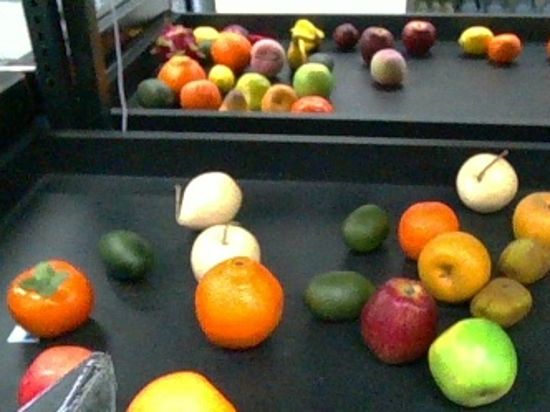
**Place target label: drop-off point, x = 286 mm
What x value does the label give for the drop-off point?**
The label gives an x value of 286 mm.

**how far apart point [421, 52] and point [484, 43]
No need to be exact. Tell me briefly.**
Somewhere around 17 cm.

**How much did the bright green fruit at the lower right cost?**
Can't tell from the photo.

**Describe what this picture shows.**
Assorted fruits in orange, red, green, brown and pale yellow are spread out on a black surface, with more fruit on another black surface behind it.

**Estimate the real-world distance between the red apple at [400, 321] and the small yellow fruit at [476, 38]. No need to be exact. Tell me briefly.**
Straight line: 127 cm.

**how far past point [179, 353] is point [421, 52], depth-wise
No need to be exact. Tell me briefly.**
Just about 102 cm.

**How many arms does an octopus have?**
Eight arms.

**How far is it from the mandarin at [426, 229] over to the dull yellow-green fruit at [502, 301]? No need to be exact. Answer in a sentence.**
My estimate is 15 cm.

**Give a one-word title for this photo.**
Fruit

